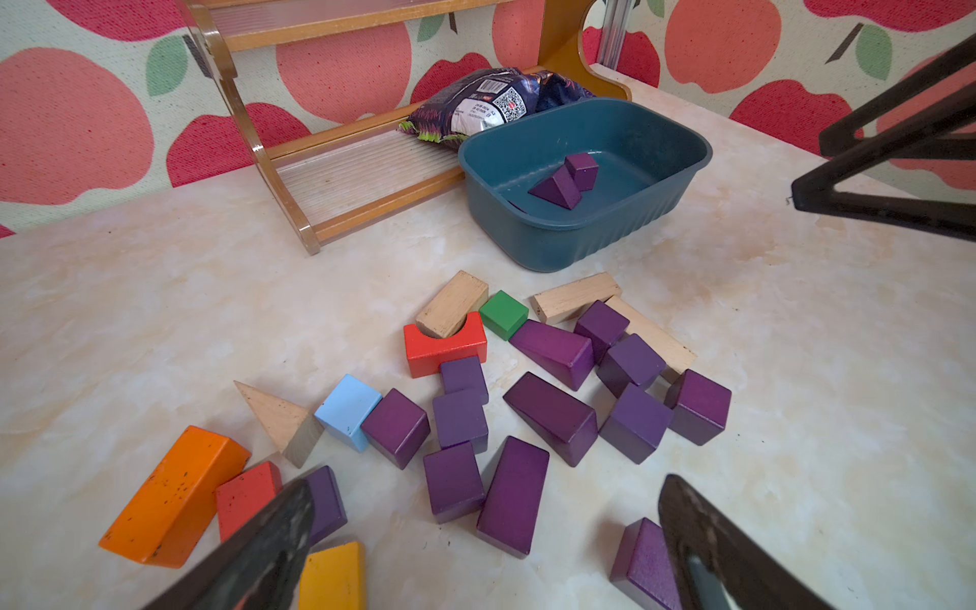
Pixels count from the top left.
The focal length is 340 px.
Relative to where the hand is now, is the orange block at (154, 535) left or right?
left
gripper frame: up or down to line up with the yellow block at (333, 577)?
down
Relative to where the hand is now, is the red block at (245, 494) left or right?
left
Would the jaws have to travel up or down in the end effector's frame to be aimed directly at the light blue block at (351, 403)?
down
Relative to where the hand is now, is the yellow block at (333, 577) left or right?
left
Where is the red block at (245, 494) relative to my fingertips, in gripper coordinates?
left: 0.134 m, then down: 0.093 m, then forward: 0.064 m
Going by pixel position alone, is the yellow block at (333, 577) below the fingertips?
yes
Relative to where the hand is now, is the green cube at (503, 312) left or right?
right
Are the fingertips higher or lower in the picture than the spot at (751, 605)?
higher
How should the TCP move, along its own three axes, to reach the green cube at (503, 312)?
right: 0.018 m, then down: 0.047 m, then forward: 0.180 m
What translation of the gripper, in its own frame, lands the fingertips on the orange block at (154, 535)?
left: 0.164 m, then down: 0.088 m, then forward: 0.040 m
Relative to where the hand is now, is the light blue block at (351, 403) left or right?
left
